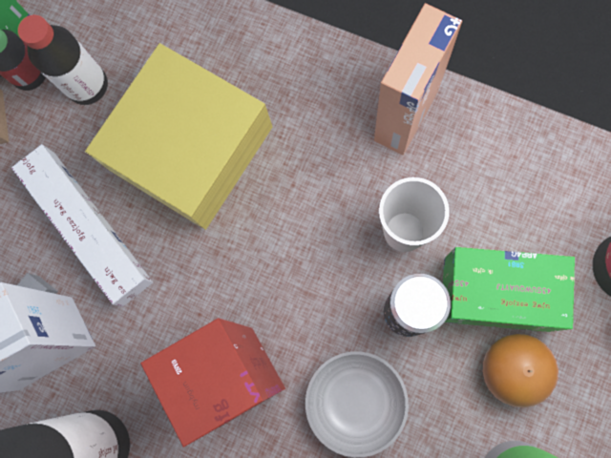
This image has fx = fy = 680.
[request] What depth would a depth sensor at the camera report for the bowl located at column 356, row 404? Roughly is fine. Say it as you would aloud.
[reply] Seventy-two centimetres.
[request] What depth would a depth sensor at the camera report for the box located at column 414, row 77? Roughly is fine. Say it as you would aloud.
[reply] Sixty-one centimetres.
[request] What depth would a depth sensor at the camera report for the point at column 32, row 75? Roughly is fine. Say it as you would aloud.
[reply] Seventy-nine centimetres.
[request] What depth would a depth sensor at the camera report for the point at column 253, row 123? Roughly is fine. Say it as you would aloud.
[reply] Seventy-one centimetres.
